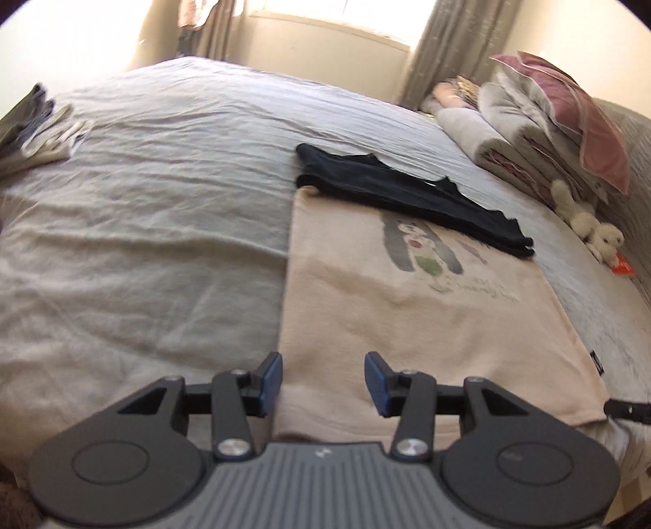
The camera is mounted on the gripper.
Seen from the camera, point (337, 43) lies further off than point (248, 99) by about 4 feet.
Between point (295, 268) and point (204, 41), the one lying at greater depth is point (204, 41).
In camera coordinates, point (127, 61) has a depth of 4 feet.
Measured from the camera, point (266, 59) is 7 feet away.
